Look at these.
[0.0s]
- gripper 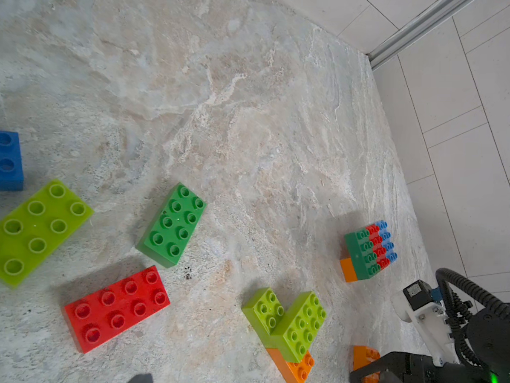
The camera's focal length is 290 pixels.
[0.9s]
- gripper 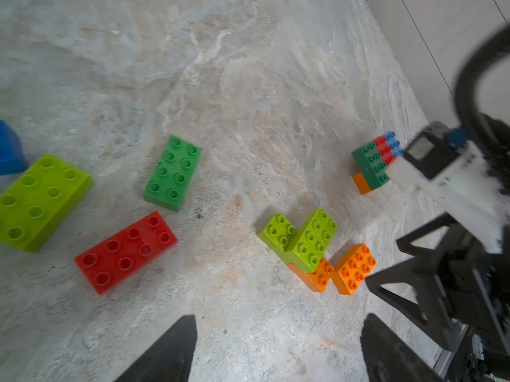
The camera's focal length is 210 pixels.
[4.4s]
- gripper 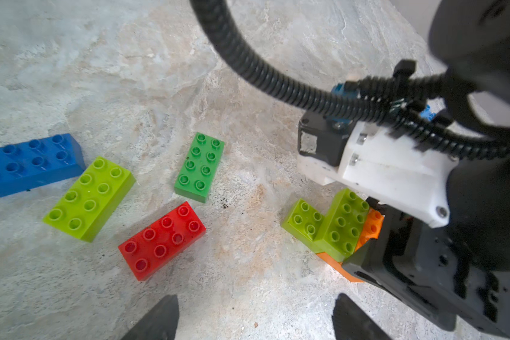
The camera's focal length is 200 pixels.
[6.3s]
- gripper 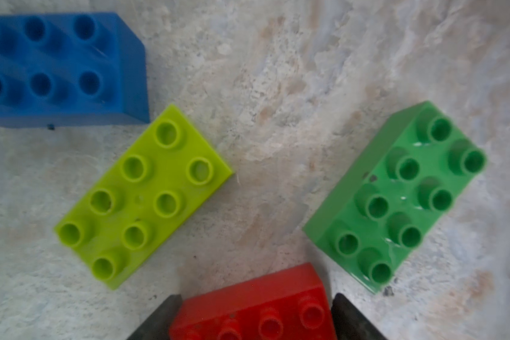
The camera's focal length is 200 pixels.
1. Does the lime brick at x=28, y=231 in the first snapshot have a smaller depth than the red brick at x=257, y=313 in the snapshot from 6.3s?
Nope.
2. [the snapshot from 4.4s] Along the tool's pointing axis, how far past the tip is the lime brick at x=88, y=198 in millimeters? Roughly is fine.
Approx. 82 millimeters.
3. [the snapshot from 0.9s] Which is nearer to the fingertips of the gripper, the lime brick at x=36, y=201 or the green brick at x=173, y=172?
The green brick.
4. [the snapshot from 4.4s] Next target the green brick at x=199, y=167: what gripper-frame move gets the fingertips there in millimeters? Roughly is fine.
Left by 56 millimeters; up by 13 millimeters; forward by 124 millimeters.
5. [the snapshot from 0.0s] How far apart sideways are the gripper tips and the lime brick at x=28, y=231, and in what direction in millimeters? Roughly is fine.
Left by 145 millimeters.
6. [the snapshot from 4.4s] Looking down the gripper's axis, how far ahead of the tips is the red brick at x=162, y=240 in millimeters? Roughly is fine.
Approx. 70 millimeters.
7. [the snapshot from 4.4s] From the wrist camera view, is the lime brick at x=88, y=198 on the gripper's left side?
Yep.
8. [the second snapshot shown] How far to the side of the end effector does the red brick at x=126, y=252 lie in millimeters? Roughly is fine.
Left by 120 millimeters.
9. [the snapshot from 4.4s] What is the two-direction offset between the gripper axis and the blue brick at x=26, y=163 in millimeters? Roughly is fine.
Left by 187 millimeters; up by 29 millimeters.
